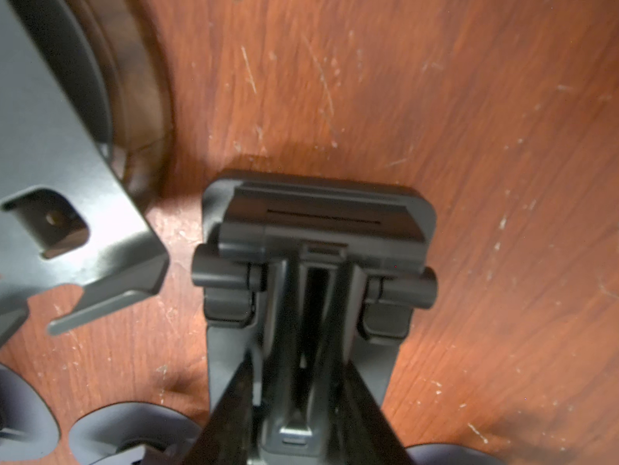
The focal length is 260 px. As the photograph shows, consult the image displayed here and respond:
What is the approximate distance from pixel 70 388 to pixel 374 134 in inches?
6.56

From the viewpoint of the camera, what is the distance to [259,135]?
0.076 m

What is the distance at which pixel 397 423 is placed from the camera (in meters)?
0.131

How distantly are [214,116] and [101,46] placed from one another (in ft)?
0.093

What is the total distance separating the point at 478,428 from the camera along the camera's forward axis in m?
0.134

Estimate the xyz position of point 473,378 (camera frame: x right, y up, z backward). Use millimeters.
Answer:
(72, -59, -119)

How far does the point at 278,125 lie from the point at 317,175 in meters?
0.018

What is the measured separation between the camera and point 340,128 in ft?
0.249

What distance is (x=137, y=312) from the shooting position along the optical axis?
10.0cm

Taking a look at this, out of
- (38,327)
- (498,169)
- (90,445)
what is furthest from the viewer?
(90,445)

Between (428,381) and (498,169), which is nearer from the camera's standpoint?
(498,169)

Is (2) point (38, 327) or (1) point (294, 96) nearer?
(1) point (294, 96)

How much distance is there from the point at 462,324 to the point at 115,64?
0.138 meters

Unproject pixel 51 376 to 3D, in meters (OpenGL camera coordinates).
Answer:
(-0.118, -0.062, -0.114)

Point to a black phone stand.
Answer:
[320,217]

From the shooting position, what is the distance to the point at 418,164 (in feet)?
0.265

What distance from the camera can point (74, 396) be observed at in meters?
0.120

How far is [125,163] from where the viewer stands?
6.8cm
